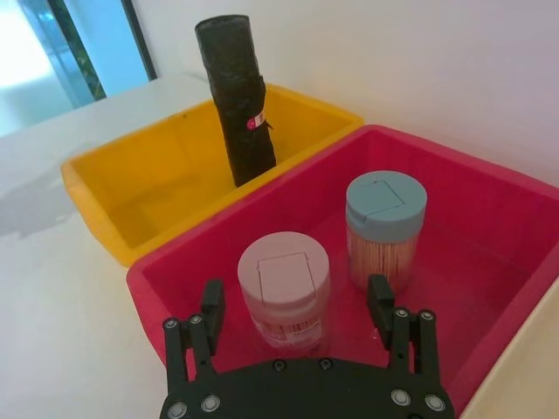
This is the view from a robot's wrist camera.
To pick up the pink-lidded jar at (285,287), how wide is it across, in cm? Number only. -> 4.6
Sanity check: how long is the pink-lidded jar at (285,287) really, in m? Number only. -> 0.066
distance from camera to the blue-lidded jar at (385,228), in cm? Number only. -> 20.5
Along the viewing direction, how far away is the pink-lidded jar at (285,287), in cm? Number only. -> 17.4
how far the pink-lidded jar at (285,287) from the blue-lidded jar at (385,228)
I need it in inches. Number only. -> 2.9
